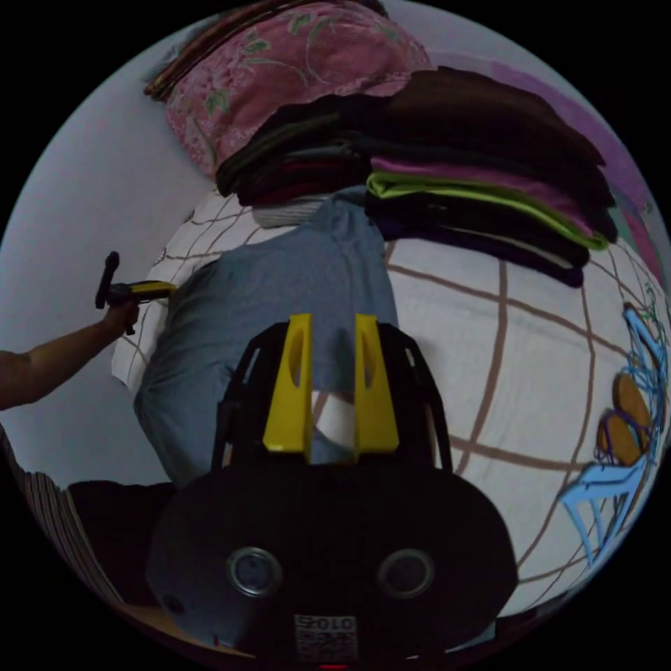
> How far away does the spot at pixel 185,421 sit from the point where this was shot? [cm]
Approximately 36.9 cm.
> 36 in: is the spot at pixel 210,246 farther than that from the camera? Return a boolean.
False
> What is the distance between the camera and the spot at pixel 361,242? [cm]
I'd say 34.8 cm.
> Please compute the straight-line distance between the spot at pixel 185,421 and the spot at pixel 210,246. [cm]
Best guess: 63.0 cm.
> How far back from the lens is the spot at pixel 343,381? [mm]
The spot at pixel 343,381 sits about 292 mm away.
